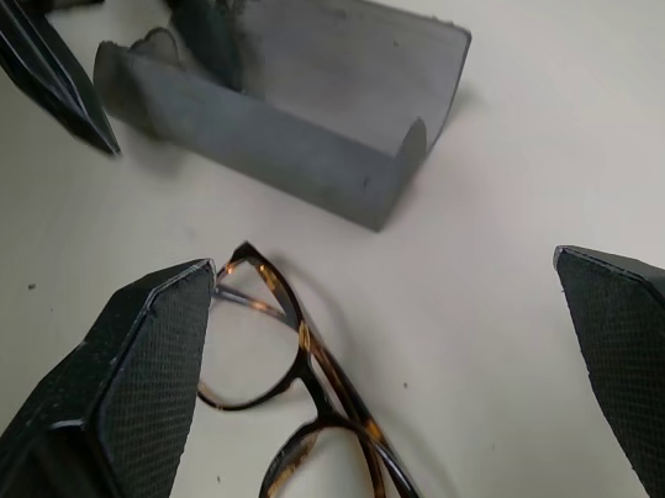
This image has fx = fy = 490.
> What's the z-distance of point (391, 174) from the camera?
The depth is 0.191 metres.
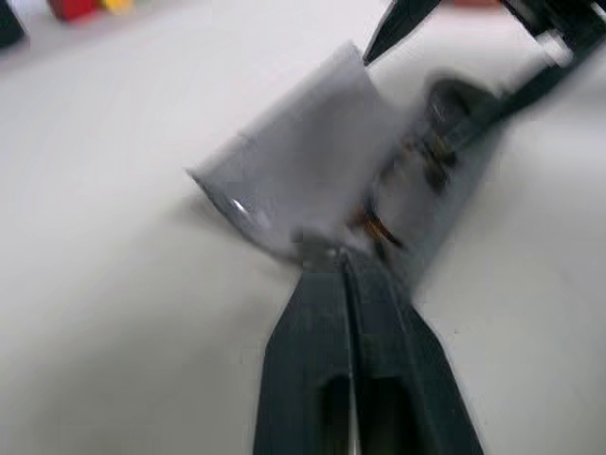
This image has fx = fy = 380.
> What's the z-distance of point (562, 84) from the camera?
The depth is 0.152 metres.
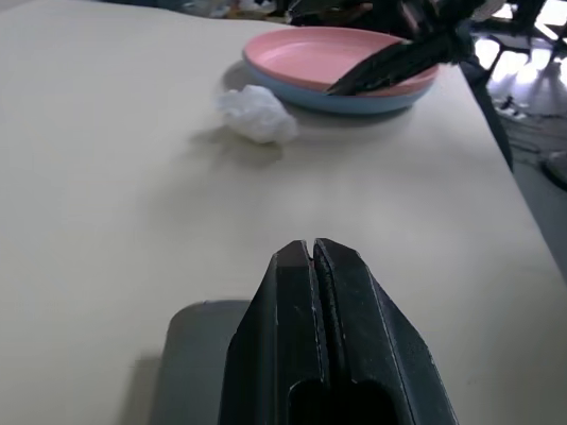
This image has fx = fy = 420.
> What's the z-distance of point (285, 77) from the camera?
The depth is 0.350 metres.
